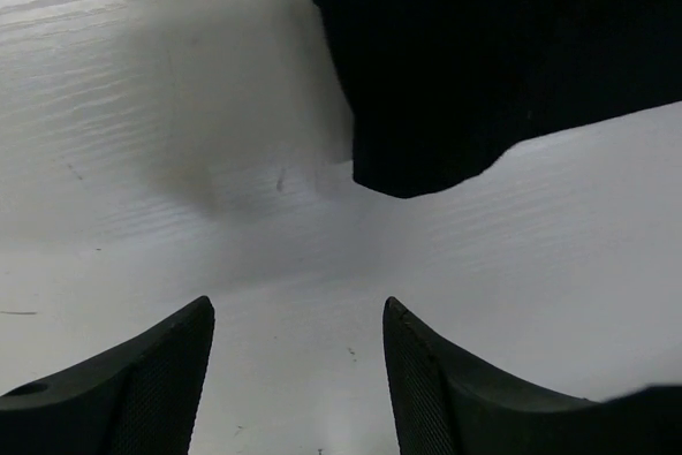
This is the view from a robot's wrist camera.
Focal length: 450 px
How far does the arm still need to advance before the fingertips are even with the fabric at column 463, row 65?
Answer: 6.1 cm more.
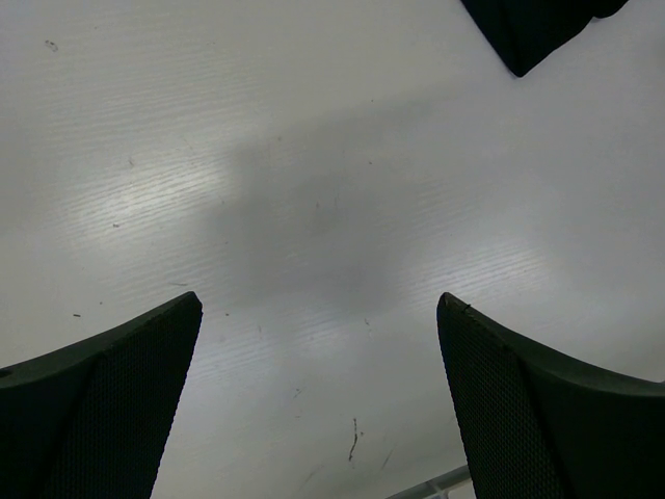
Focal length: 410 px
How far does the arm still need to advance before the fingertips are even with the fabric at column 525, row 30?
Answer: 24.0 cm more.
